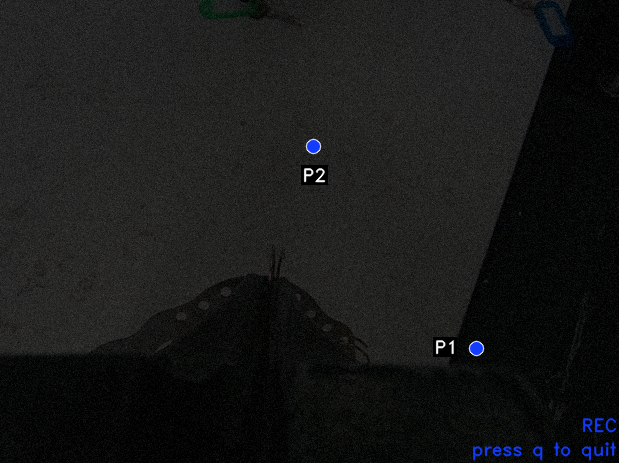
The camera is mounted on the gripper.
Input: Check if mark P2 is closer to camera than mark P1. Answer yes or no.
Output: no
